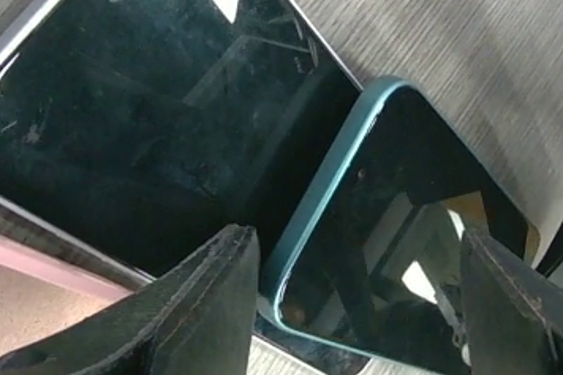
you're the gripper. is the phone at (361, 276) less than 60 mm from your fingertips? yes
